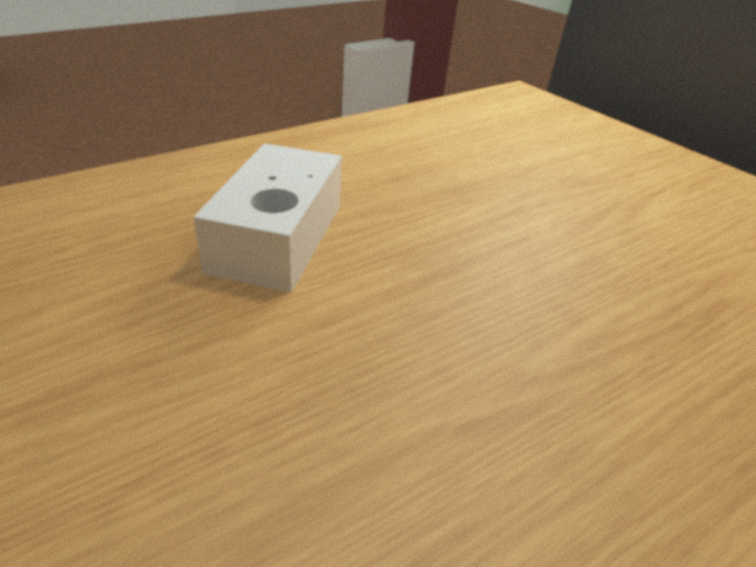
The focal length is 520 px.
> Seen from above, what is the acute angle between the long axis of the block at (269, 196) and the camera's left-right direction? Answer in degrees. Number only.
77
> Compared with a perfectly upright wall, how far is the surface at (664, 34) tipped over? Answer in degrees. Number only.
0
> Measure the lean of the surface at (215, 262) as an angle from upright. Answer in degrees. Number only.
0
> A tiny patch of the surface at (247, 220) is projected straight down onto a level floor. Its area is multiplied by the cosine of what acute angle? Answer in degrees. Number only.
1
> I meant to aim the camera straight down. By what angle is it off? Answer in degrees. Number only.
51
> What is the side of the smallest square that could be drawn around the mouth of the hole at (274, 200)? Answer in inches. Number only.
1.3
